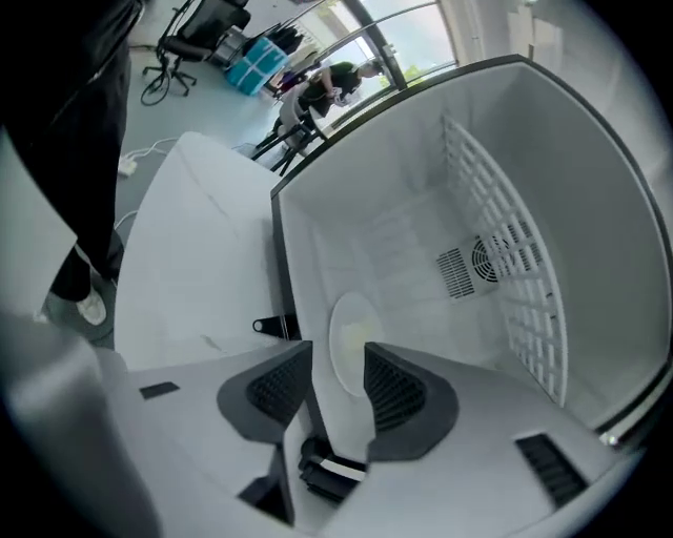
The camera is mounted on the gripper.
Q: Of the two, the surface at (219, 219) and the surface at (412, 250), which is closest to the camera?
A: surface at (219, 219)
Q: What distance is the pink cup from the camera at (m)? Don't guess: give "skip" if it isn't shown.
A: skip
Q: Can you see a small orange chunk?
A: No
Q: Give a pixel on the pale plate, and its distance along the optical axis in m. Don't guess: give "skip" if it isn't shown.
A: (353, 335), 0.239 m
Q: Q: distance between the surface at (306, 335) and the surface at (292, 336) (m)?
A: 0.029
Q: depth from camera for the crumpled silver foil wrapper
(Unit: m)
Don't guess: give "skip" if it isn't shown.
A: skip
